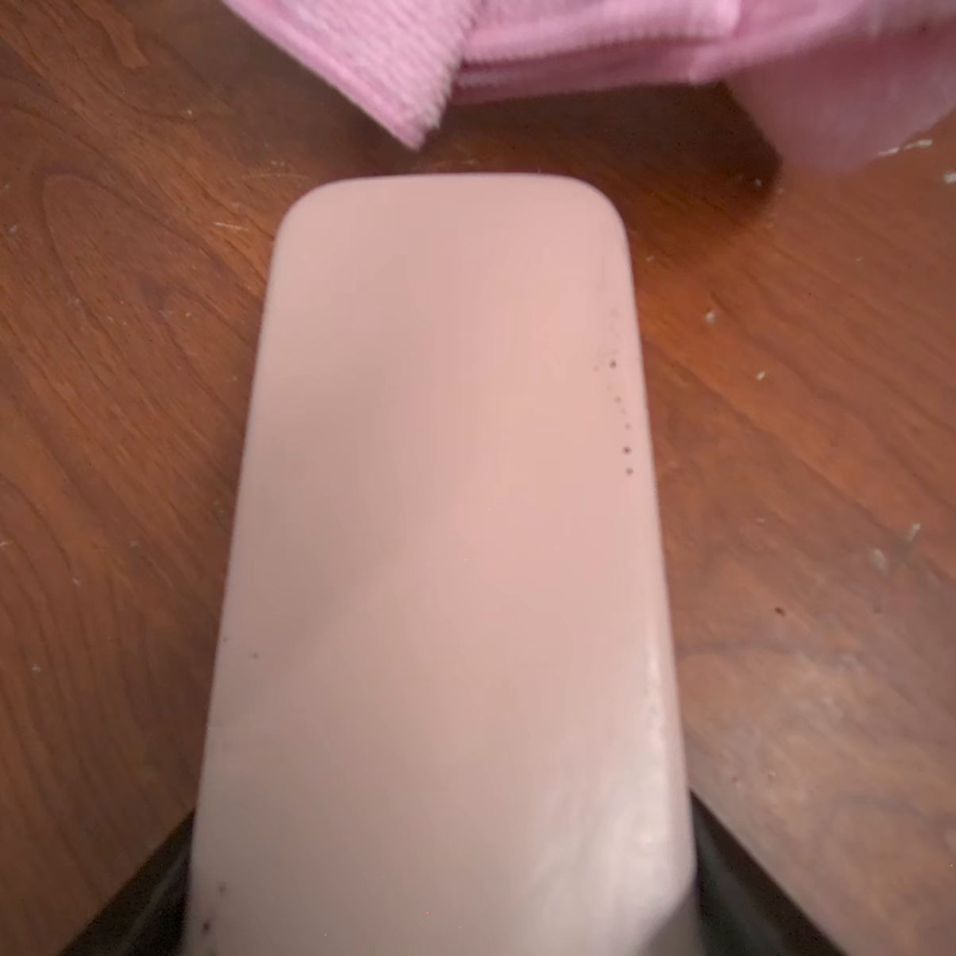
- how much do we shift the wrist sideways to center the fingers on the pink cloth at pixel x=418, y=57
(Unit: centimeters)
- 0.6 cm left.
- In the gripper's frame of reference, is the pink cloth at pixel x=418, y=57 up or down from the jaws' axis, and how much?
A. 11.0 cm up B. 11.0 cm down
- A
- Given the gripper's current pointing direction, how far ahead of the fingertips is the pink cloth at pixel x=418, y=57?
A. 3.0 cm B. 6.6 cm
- B
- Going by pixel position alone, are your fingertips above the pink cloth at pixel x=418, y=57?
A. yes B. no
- B
